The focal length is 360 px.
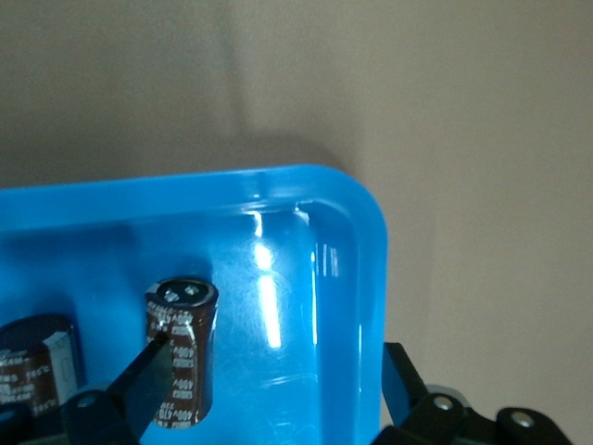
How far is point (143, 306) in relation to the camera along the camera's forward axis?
16.6 cm

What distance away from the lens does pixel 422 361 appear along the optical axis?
0.721 ft

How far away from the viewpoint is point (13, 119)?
0.133 metres

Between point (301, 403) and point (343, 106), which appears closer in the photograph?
point (343, 106)

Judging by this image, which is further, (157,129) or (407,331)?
(407,331)

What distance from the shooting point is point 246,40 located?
143mm

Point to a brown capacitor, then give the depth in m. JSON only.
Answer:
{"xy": [181, 348], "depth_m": 0.144}

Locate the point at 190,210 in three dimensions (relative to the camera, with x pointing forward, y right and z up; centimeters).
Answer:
(12.8, -3.9, 0.6)

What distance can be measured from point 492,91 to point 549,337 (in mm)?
172

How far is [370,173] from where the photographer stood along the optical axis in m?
0.173

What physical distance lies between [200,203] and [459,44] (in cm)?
13.6

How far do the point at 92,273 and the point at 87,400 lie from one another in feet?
0.216

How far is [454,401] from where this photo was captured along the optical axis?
10.3 cm

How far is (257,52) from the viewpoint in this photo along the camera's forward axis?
14.5cm

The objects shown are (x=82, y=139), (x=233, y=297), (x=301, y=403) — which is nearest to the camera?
(x=82, y=139)

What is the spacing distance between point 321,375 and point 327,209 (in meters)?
0.106

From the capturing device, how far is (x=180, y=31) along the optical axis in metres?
0.136

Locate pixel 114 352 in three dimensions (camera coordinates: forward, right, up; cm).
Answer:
(17.0, -8.8, -6.0)
